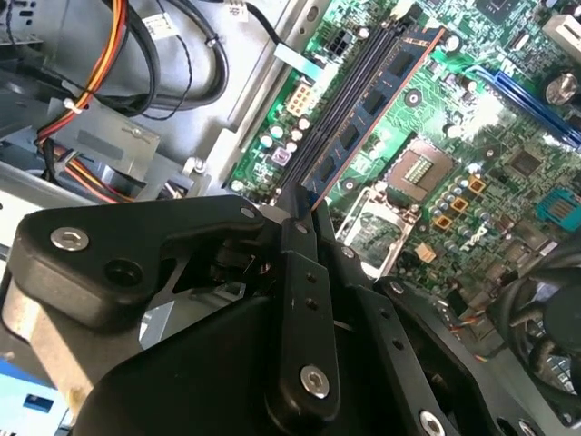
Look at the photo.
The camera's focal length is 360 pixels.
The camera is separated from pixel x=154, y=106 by 0.240 metres.
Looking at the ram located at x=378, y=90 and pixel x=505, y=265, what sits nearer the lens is the ram located at x=378, y=90.
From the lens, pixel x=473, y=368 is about 0.090 metres away.
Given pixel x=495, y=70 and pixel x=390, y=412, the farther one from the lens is pixel x=495, y=70.
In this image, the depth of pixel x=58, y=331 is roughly 0.062 metres.
